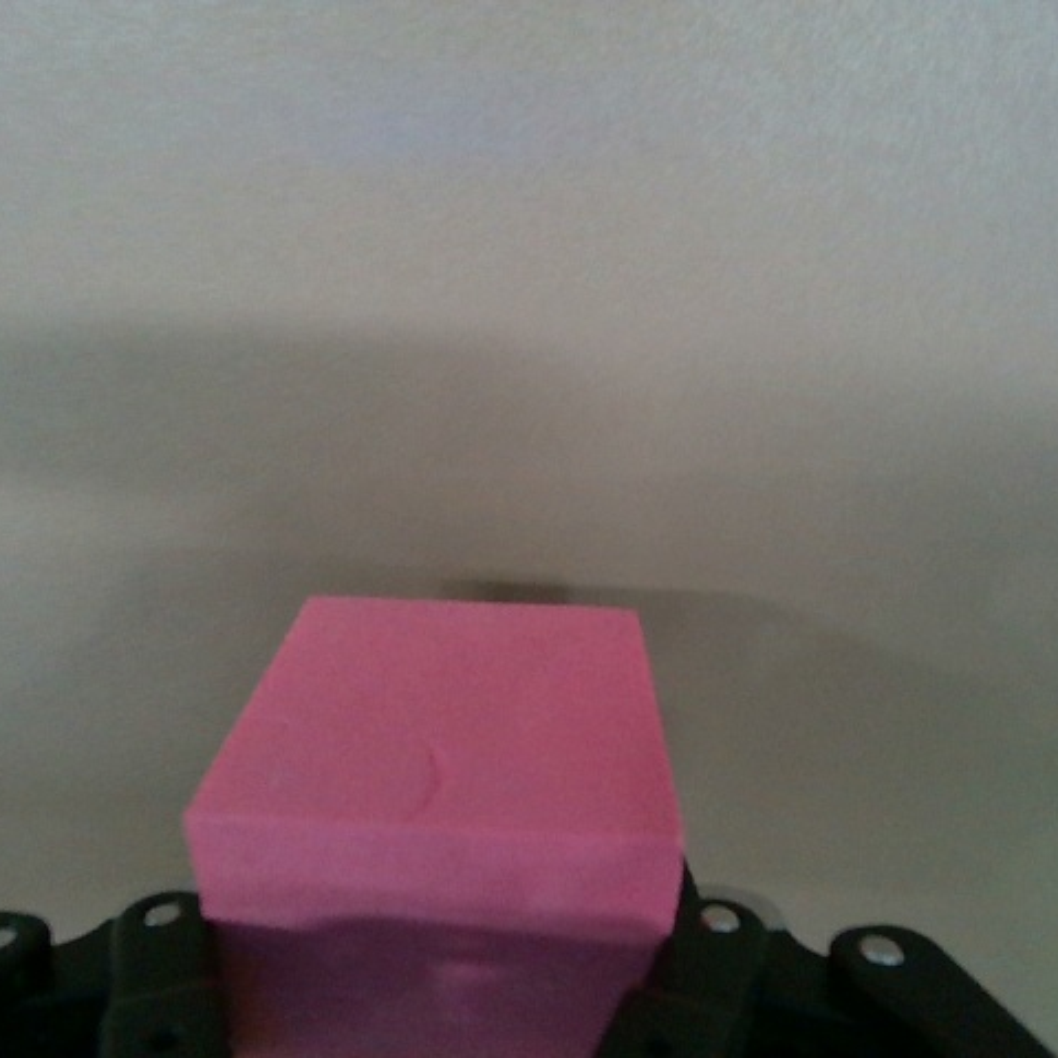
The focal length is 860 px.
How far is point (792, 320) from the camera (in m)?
0.161
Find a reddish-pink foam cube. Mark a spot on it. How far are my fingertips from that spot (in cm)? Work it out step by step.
Where the fingertips would meet: at (466, 861), depth: about 16.4 cm
Reddish-pink foam cube: at (433, 816), depth: about 10.5 cm
Ahead = object depth - fingertip depth = 10.5 - 16.4 = -5.9 cm
Right of the fingertips: about 0.0 cm
Down from the fingertips: about -2.8 cm
Total distance = sqrt(ahead^2 + right^2 + down^2) = sqrt((-5.9)^2 + 0.0^2 + (-2.8)^2) = 6.5 cm
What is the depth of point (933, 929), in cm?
21.6
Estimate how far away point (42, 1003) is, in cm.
10.3
